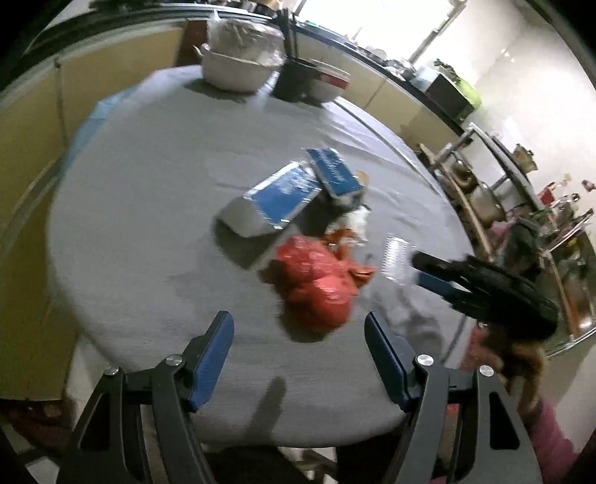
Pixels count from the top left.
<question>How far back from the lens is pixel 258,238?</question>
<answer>approx. 0.229 meters</answer>
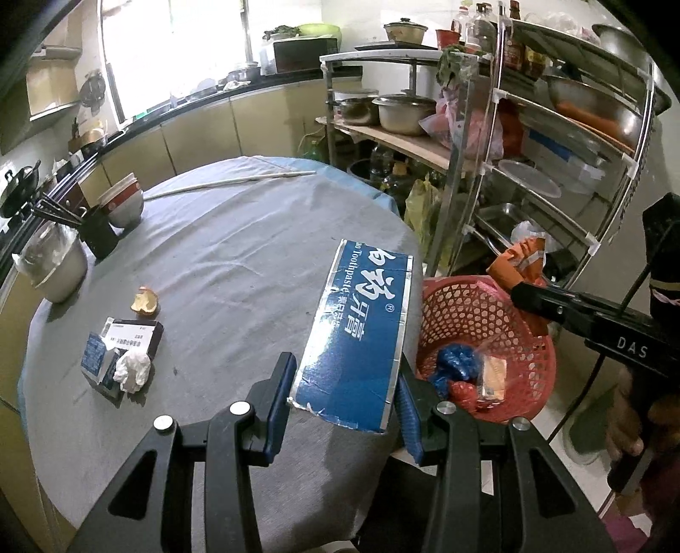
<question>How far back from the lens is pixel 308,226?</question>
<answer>approx. 0.391 meters</answer>
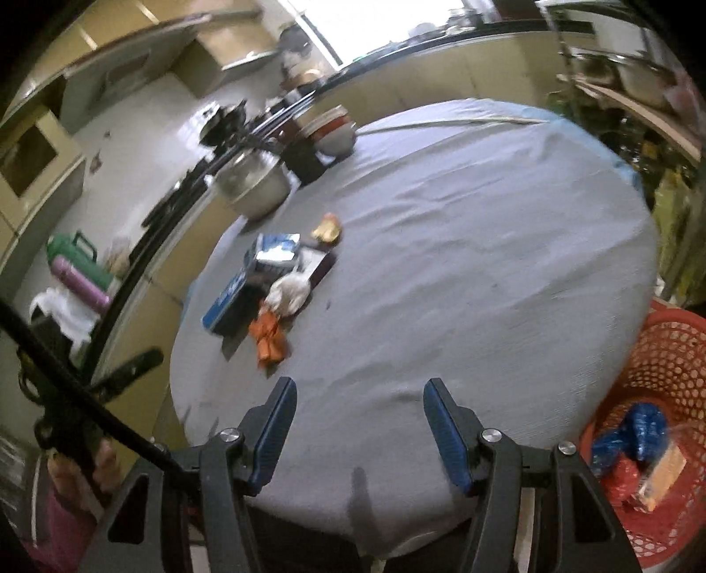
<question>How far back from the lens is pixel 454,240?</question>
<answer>approx. 0.251 meters</answer>
